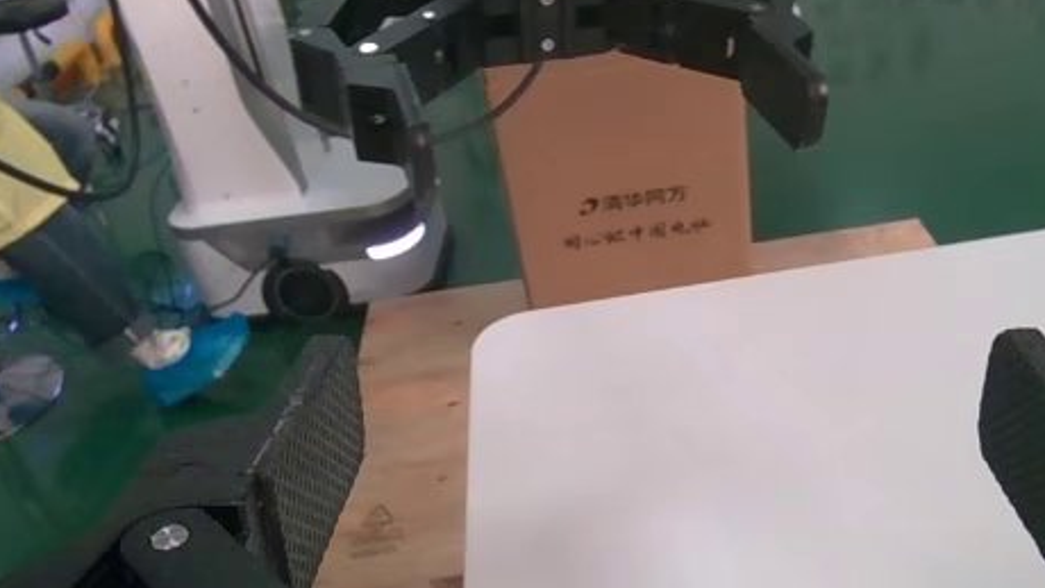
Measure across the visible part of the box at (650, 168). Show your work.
True size: about 40.7 cm
Edge pixels: (507, 191), (745, 154)
Size in the image = sqrt((745 - 507)^2 + (191 - 154)^2) = 241 px
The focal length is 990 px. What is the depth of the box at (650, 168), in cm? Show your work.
Distance from the camera = focal length * true size / size in the image = 990 * 40.7 / 241 = 167.2 cm
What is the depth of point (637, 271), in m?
1.795
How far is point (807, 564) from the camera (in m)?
0.609
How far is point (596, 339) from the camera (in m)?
0.818
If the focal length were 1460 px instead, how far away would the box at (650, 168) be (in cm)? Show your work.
Distance from the camera = focal length * true size / size in the image = 1460 * 40.7 / 241 = 246.6 cm
